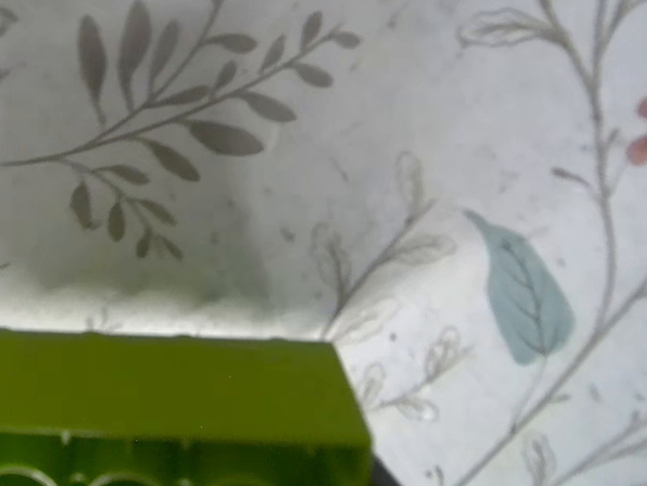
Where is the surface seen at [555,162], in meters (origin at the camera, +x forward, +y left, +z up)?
(0.112, -0.038, 0.015)

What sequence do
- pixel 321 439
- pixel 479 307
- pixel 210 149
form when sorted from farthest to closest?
pixel 479 307 > pixel 210 149 > pixel 321 439

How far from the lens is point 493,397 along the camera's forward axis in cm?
13.4

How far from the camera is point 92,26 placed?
8.3 centimetres

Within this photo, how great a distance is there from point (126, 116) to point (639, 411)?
11.9 cm

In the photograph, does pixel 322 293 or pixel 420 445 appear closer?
pixel 322 293

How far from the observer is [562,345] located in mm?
131

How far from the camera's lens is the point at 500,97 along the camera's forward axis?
0.343 ft

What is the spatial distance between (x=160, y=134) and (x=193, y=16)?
0.021 meters

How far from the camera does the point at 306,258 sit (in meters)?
0.112

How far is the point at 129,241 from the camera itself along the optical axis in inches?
4.03

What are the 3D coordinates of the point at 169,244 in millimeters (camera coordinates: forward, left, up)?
(105, 31, -1)

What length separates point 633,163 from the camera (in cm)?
11.5

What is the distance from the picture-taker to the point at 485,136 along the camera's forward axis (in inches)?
4.23

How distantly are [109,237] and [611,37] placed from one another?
9.3 cm

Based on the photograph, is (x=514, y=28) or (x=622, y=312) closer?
(x=514, y=28)

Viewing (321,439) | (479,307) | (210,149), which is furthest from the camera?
(479,307)

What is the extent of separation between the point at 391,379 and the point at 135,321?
0.055m

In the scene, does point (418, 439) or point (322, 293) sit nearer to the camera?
point (322, 293)

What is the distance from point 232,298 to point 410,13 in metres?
0.060

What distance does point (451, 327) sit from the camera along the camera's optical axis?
4.91 inches

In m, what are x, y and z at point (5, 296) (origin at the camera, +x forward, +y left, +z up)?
(0.102, 0.067, -0.012)
